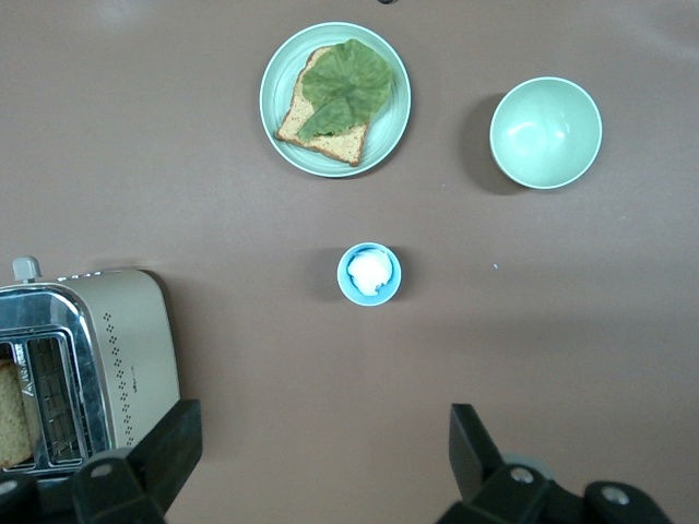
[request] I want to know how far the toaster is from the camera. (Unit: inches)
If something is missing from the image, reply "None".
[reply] Its depth is about 19.9 in.
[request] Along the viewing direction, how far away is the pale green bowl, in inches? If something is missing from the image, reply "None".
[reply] Looks like 22.0 in.
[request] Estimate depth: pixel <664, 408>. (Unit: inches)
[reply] 23.3 in.
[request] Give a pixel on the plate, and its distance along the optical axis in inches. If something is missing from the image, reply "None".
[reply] <282, 66>, 22.4 in
